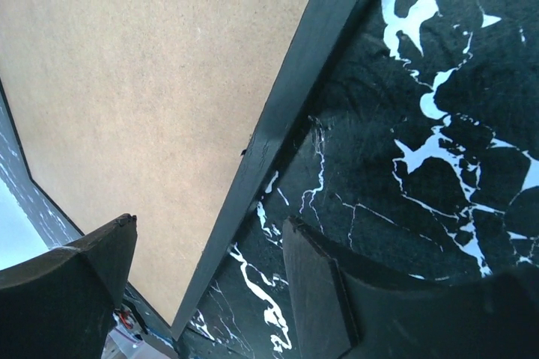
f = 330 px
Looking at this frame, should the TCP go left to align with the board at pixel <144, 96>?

Yes.

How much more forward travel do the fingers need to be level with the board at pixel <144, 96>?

8.8 centimeters.

